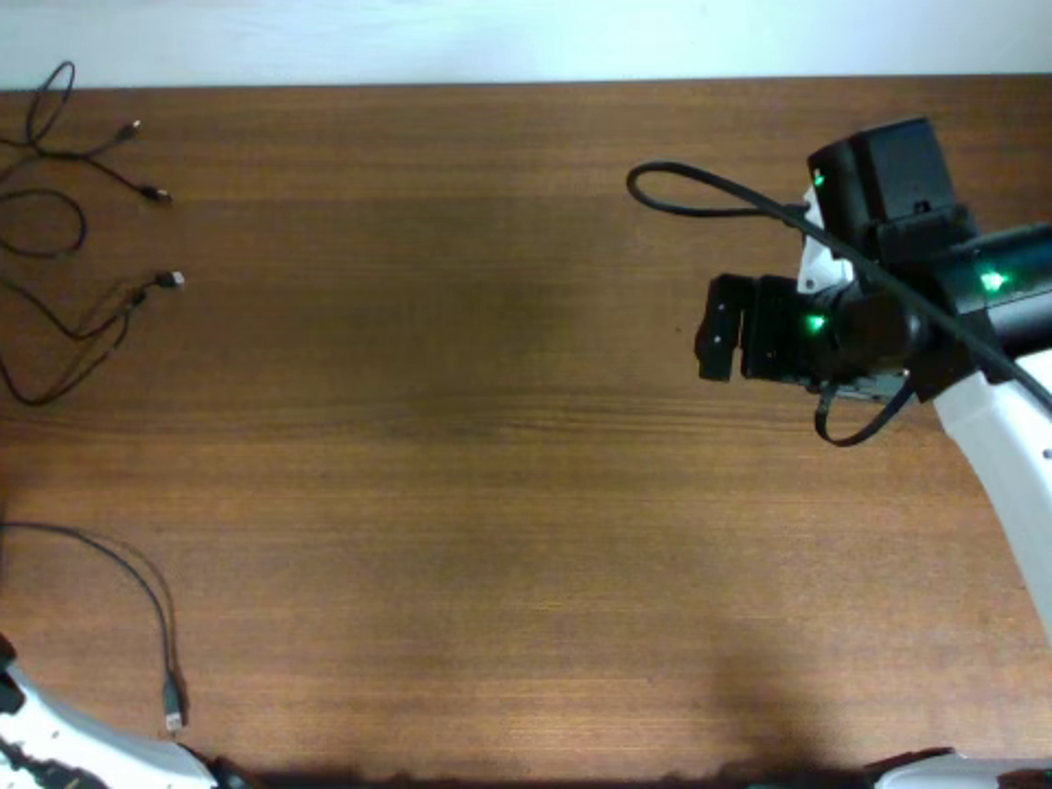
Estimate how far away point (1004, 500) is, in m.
0.449
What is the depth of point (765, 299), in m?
0.615
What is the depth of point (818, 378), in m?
0.613
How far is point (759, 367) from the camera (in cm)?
61.1
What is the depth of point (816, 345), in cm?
58.3
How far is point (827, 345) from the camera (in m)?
0.572
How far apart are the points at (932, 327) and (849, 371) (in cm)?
12.8
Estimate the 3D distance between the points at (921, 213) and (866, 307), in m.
0.062
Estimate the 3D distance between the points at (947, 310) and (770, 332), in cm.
18.0
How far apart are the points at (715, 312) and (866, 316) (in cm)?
15.2
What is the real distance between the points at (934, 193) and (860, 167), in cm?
3.9
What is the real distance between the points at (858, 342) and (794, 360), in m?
0.075
